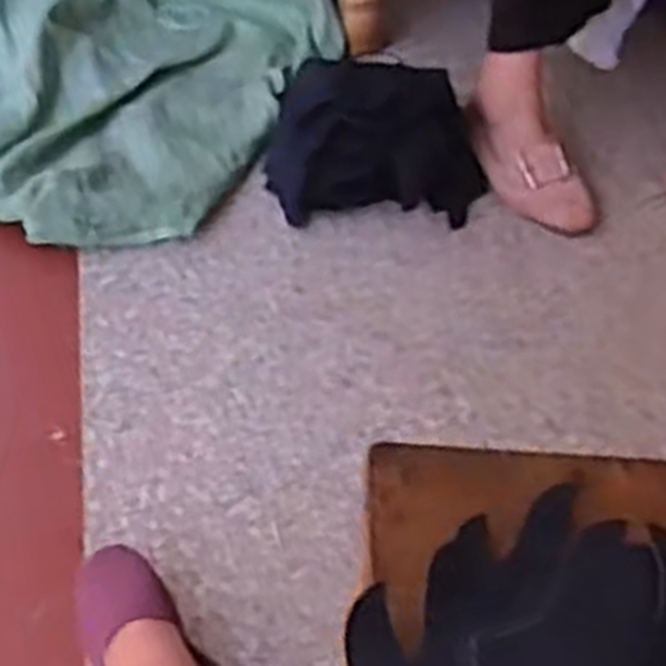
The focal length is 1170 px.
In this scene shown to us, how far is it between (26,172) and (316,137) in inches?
13.15

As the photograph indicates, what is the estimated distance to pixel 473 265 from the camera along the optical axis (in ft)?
4.358

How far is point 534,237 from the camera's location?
1.381m

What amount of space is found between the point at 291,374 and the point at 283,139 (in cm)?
29.3

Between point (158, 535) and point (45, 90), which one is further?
point (45, 90)

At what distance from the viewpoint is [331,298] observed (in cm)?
127.9

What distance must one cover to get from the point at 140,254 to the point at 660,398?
56.8 centimetres

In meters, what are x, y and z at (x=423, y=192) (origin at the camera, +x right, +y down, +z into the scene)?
(0.101, -0.158, 1.354)

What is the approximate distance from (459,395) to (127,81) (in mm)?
629

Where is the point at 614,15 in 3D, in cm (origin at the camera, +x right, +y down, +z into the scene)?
(33.0, -37.6, 145.2)

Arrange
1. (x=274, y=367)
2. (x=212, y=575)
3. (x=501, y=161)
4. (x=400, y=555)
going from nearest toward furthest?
(x=400, y=555), (x=212, y=575), (x=274, y=367), (x=501, y=161)

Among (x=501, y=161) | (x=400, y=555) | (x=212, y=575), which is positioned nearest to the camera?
(x=400, y=555)

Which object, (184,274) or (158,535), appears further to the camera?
(184,274)

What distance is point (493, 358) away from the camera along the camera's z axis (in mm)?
1227

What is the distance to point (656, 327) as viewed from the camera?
4.233 feet

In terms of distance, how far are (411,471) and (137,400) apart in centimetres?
59.8

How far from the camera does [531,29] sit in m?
1.358

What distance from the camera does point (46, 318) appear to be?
122.9cm

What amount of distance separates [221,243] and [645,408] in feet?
1.593

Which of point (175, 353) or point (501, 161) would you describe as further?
point (501, 161)

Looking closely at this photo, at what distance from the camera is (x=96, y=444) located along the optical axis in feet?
3.655

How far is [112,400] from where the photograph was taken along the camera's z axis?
1155mm

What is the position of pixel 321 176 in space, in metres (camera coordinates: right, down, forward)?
(-0.015, -0.177, 1.343)
